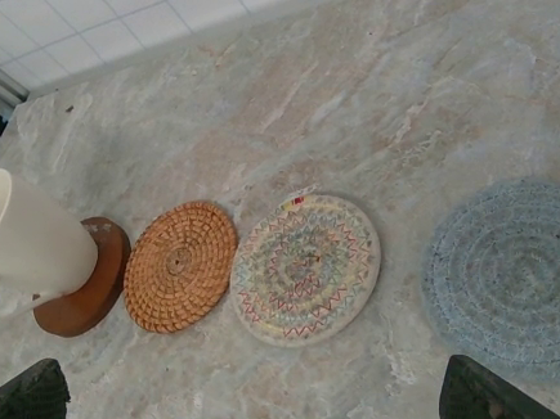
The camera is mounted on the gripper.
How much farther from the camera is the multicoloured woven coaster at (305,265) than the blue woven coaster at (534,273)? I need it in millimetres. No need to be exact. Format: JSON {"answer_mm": 67}
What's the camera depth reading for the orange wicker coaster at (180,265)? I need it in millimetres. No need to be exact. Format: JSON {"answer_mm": 386}
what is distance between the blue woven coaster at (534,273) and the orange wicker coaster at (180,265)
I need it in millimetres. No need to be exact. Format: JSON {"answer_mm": 239}
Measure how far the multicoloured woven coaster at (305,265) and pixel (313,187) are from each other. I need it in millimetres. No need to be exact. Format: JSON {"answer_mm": 64}
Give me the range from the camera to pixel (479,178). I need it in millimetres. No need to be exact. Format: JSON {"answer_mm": 309}
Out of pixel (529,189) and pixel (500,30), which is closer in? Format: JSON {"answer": "pixel (529,189)"}
